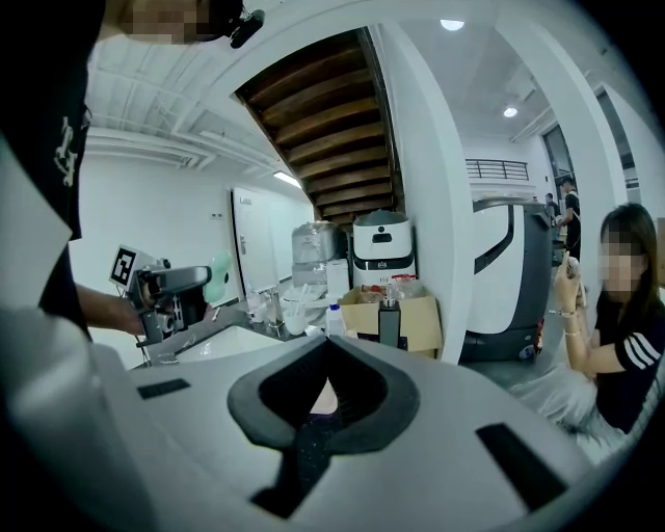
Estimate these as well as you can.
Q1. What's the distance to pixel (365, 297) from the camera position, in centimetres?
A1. 121.8

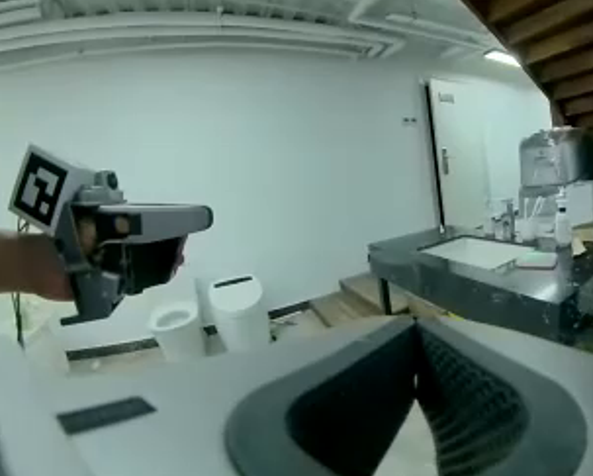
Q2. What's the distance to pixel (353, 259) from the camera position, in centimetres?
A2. 309.0

